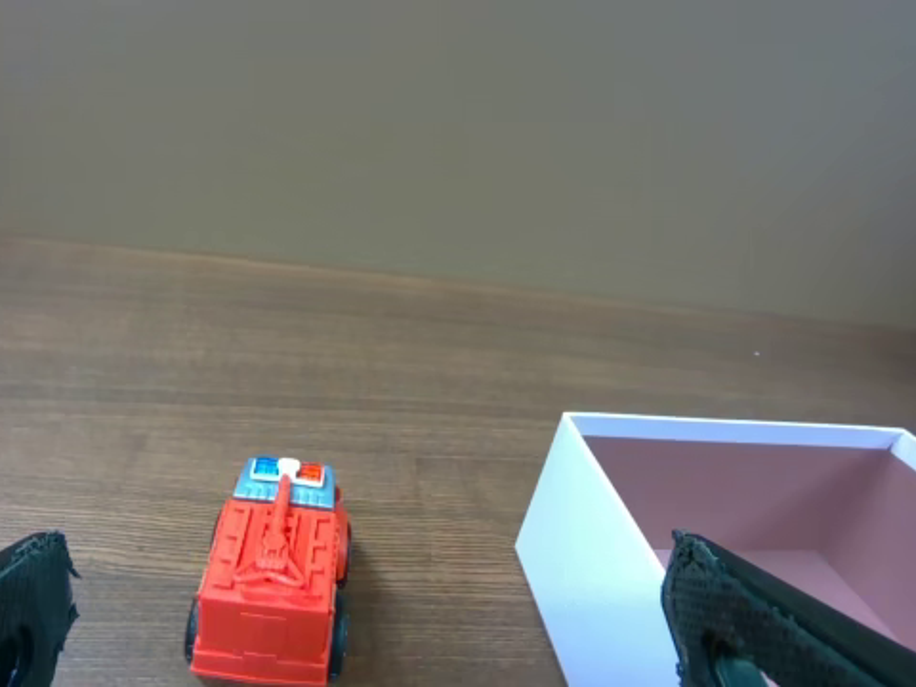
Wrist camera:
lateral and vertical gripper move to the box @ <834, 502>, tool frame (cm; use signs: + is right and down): [24.9, 14.8]
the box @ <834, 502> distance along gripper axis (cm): 18.8
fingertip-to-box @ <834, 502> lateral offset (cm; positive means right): 24.9
